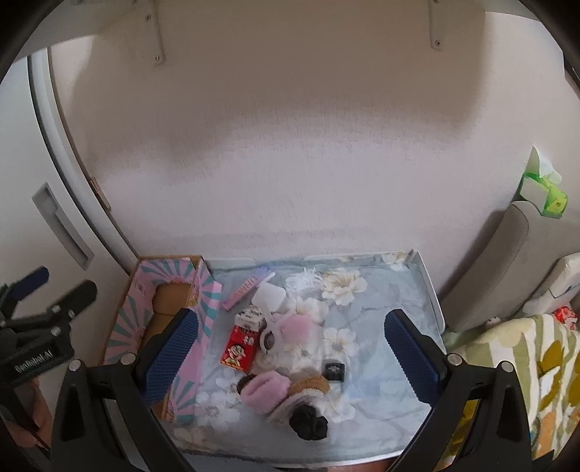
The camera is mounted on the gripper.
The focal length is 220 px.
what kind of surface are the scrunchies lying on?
a flower-patterned tabletop
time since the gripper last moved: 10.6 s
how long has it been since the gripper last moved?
it's been 10.6 seconds since the gripper last moved.
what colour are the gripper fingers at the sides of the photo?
black
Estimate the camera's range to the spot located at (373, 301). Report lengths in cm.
42.5 centimeters.
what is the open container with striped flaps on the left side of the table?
box
